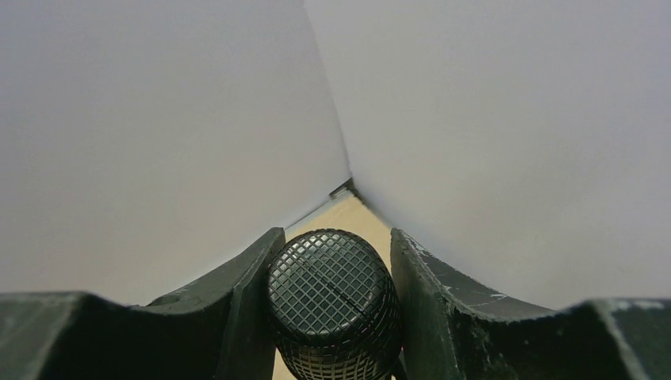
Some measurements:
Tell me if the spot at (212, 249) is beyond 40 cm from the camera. Yes.
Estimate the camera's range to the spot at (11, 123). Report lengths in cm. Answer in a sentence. Relative to the camera, the spot at (11, 123) sits at a depth of 38.7 cm.
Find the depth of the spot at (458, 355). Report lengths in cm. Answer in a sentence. Seen from the camera, the spot at (458, 355) lies at a depth of 6.8 cm.
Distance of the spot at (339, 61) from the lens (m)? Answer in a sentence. The z-distance from the camera to the spot at (339, 61) is 0.496 m.
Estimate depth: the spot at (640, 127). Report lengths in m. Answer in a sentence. The range from the camera to the spot at (640, 127) is 0.201 m.
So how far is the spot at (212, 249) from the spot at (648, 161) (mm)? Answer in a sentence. In the real scene, the spot at (212, 249) and the spot at (648, 161) are separated by 610 mm, point to point.
